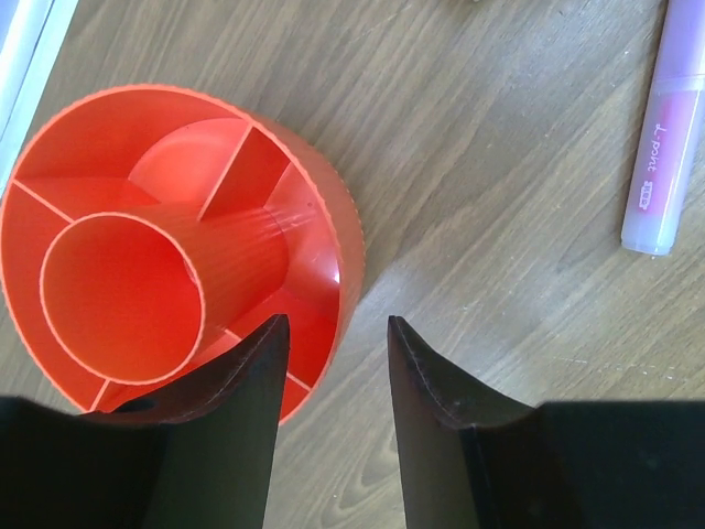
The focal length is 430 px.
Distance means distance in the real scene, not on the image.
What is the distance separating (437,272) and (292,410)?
0.379 feet

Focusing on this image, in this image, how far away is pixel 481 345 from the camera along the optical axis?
251 millimetres

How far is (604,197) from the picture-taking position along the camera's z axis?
0.717 feet

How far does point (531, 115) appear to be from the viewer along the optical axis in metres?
0.215

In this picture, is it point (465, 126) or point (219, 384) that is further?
point (465, 126)

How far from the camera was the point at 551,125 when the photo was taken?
0.215 meters

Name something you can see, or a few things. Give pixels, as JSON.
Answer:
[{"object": "orange organiser", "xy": [320, 220]}]

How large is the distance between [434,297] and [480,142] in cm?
8.8

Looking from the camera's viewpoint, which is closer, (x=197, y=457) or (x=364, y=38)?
(x=197, y=457)

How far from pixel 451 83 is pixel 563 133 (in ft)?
0.203

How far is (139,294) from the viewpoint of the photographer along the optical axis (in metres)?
0.183

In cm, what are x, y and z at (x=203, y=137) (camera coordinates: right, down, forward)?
(-8.0, -7.0, 22.6)

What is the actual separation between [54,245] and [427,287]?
17.8 cm

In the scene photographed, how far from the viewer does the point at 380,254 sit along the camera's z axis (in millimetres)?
248

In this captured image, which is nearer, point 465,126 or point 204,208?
point 204,208

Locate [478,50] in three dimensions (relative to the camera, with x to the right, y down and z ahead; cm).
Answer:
(6.1, -10.9, 21.2)

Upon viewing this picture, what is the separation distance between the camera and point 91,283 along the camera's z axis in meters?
0.164

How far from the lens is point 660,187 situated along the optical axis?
0.196 meters
